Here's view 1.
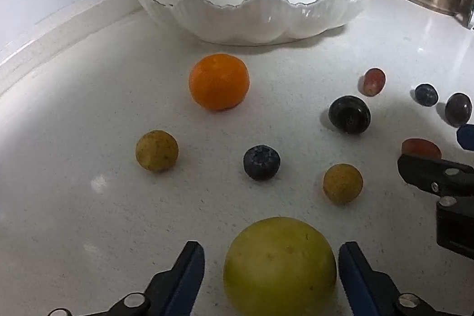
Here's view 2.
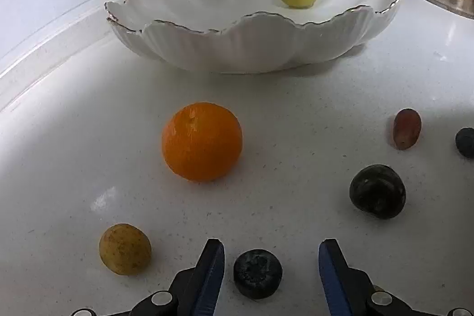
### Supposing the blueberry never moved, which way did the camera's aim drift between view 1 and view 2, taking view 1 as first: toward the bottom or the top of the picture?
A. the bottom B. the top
B. the top

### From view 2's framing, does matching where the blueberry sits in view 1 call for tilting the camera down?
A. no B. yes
B. yes

